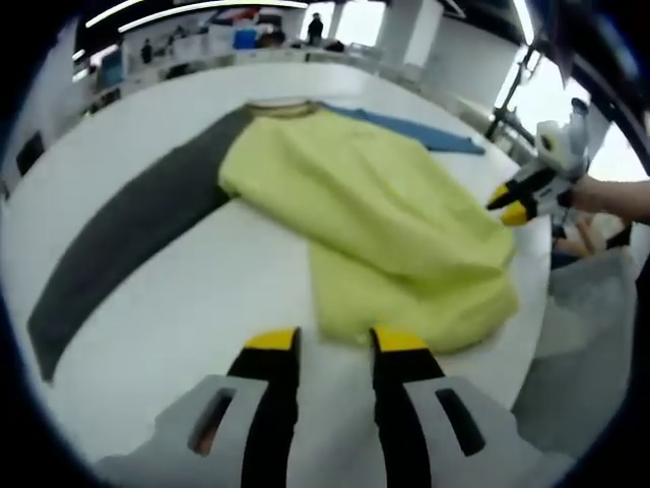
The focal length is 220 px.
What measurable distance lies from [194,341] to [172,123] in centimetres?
34.9

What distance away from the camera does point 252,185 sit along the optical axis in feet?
0.558

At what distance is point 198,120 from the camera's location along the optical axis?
0.260 m

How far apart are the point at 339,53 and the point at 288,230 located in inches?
110.33

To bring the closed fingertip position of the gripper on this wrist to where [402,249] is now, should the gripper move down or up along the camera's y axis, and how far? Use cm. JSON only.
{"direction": "up", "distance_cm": 4.3}

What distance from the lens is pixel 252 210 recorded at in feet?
0.552

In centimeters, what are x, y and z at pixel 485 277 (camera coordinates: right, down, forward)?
(11.5, 2.9, 13.2)

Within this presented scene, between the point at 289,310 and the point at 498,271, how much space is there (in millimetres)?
155

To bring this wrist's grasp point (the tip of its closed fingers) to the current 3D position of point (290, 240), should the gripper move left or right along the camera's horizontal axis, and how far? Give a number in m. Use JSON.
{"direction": "left", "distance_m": 0.029}

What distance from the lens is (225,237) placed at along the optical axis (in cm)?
14.9

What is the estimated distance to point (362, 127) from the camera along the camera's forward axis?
1.037ft

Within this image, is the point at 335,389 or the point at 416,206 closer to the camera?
the point at 335,389

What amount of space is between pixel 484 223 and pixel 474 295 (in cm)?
12.0

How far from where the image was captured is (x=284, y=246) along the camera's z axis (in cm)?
15.5

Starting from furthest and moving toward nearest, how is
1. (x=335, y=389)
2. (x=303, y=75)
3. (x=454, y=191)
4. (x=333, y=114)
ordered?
1. (x=303, y=75)
2. (x=333, y=114)
3. (x=454, y=191)
4. (x=335, y=389)

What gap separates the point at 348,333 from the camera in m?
0.121

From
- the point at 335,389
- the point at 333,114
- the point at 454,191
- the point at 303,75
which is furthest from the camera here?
the point at 303,75

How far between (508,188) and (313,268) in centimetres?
28.3

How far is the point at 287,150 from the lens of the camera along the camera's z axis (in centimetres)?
22.2

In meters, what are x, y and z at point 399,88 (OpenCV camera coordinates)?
(0.276, -0.624, 0.717)

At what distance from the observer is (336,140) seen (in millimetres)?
262

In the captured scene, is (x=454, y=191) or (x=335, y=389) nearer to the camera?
(x=335, y=389)

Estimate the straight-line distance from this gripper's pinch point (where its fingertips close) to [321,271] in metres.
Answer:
0.034

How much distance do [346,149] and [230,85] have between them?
16.60 inches

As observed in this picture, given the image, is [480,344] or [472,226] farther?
[472,226]

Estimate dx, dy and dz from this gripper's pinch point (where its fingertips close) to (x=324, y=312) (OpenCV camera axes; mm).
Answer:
(-3, -6, 0)

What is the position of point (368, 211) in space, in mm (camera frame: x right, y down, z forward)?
(25, -20, 158)
